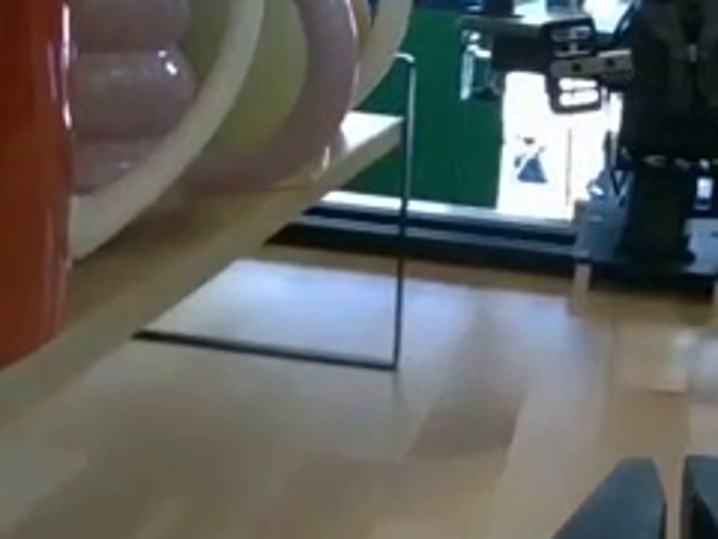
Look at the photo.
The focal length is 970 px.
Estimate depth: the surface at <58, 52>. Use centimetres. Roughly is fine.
21 centimetres
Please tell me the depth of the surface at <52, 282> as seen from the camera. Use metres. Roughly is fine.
0.23 metres
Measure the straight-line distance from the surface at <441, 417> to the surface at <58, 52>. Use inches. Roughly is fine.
14 inches
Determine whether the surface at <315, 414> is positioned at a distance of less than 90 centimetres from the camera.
Yes
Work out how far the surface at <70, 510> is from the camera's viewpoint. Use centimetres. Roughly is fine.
45 centimetres
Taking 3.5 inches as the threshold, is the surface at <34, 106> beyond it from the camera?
Yes
